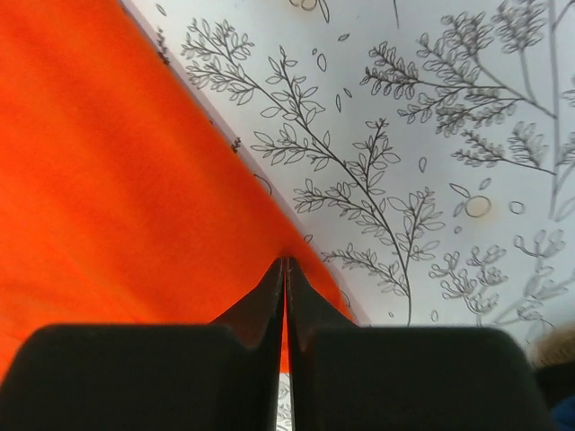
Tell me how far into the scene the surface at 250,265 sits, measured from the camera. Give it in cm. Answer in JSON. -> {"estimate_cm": 15.9}
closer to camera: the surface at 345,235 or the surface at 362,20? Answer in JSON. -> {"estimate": "surface at 362,20"}
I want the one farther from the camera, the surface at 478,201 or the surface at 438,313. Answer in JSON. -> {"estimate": "surface at 438,313"}
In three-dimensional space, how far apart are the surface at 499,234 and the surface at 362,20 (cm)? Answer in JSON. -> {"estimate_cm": 9.5}
